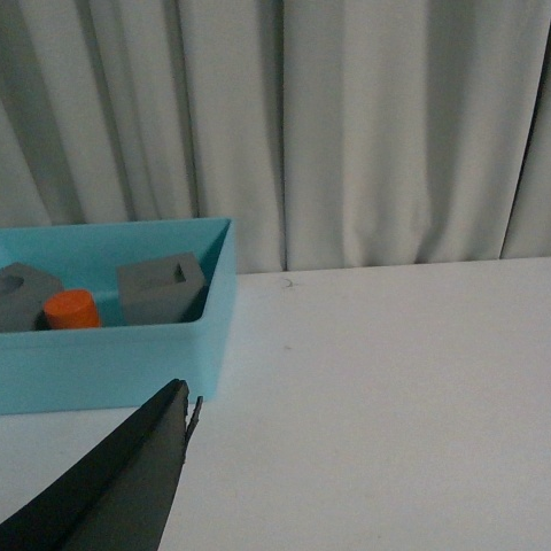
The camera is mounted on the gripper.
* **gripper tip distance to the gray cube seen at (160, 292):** 41 cm
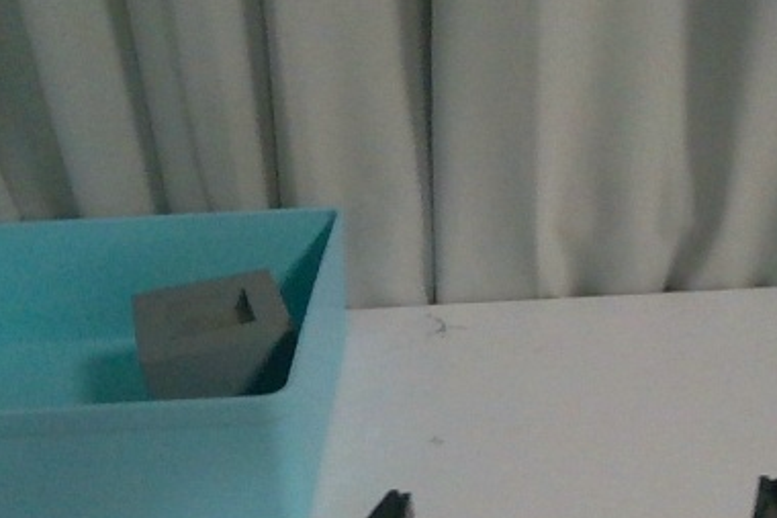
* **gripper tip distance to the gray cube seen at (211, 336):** 41 cm
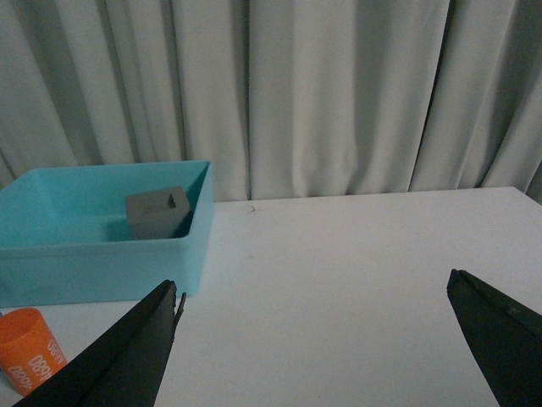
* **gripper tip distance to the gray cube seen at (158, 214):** 41 cm
